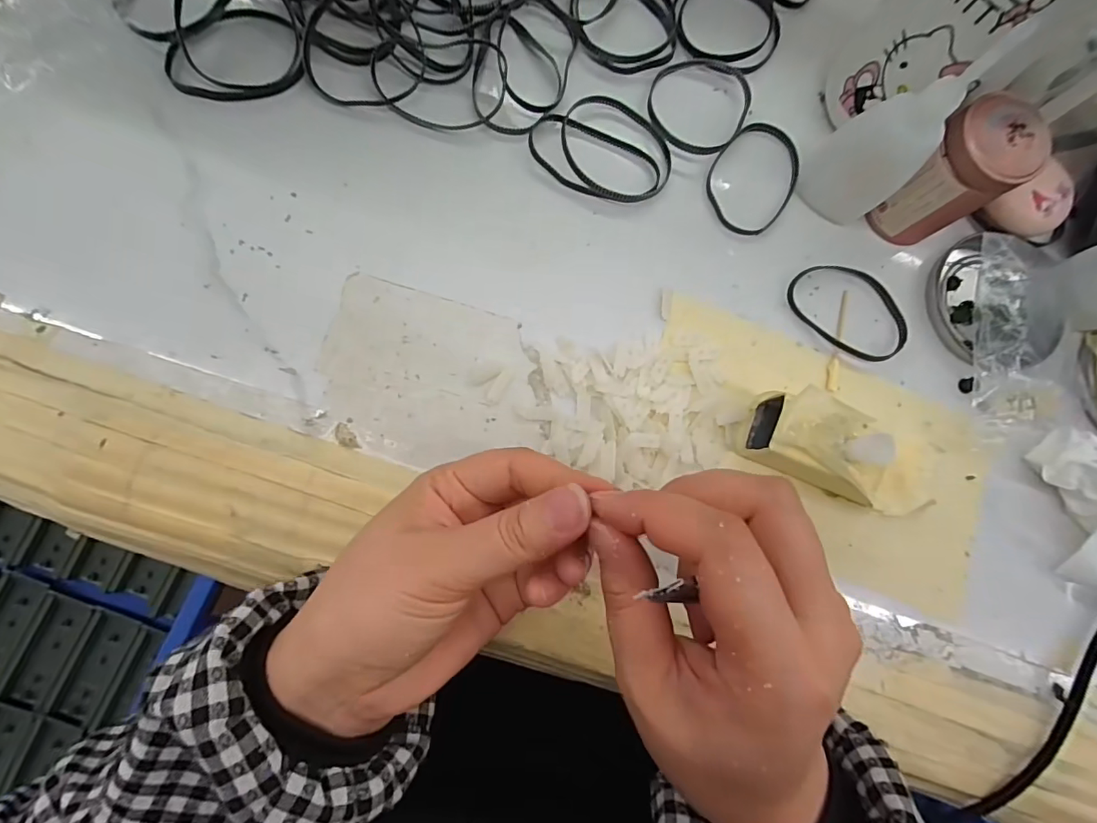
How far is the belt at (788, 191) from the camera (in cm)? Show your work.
Opposite edges: (754, 122), (753, 236)
Physical size ≈ 6.4 cm
Size in pixels = √((754 − 753)² + (236 − 122)²) = 114 px
Focal length ≈ 500 px
Distance from the camera = focal length × physical size ÷ size in pixels = 500 × 6.4 ÷ 114 = 28.1 cm
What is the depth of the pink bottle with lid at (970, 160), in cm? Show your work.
Opposite edges: (865, 217), (1042, 117)
Physical size ≈ 10.6 cm
Size in pixels = √((1042 − 865)² + (217 − 117)²) = 203 px
Distance from the camera = focal length × physical size ÷ size in pixels = 500 × 10.6 ÷ 203 = 26.1 cm
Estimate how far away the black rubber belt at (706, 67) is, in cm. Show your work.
Opposite edges: (646, 107), (750, 107)
Physical size ≈ 5.8 cm
Size in pixels = 750 − 646 = 104 px
Distance from the camera = focal length × physical size ÷ size in pixels = 500 × 5.8 ÷ 104 = 27.9 cm
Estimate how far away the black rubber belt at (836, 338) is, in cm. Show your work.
Opposite edges: (802, 270), (900, 351)
Physical size ≈ 7.1 cm
Size in pixels = √((900 − 802)² + (351 − 270)²) = 127 px
Distance from the camera = focal length × physical size ÷ size in pixels = 500 × 7.1 ÷ 127 = 28.0 cm
